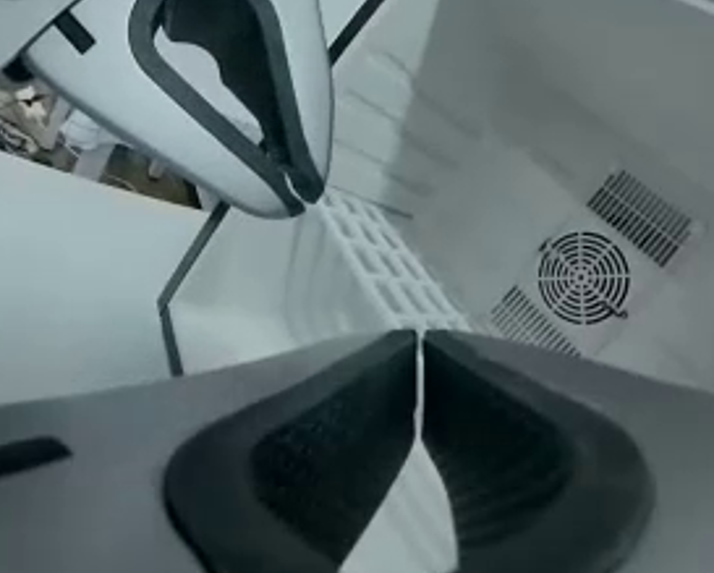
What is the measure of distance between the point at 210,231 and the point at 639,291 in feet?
1.203

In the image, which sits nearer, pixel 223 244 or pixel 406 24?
pixel 406 24

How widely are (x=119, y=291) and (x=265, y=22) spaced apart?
376mm

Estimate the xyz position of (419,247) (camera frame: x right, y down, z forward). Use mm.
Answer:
(69, -41, 434)

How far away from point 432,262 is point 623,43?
0.289m

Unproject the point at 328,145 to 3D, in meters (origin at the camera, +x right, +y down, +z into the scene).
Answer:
(-0.011, -0.050, 0.136)

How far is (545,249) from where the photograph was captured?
1.124ft

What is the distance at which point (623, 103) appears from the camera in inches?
9.36

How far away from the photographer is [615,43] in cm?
17.3

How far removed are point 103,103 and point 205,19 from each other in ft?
0.209

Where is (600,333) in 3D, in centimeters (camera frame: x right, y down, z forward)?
(20.3, 5.2, 31.1)

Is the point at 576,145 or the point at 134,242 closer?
the point at 576,145

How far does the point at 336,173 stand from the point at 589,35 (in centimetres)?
23.2

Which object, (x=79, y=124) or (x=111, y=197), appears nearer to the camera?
(x=111, y=197)

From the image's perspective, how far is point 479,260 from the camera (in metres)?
0.388

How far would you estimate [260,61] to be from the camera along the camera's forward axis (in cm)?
12.9

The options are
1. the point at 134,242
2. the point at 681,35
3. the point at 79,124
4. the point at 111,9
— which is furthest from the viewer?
the point at 79,124

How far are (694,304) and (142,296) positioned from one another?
517mm

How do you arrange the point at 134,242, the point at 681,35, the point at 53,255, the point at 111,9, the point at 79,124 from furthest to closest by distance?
the point at 79,124, the point at 134,242, the point at 53,255, the point at 681,35, the point at 111,9

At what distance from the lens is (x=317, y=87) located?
0.127 m

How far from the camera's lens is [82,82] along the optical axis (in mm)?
95

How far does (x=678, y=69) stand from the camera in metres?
0.146

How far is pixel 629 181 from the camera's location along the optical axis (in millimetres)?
289
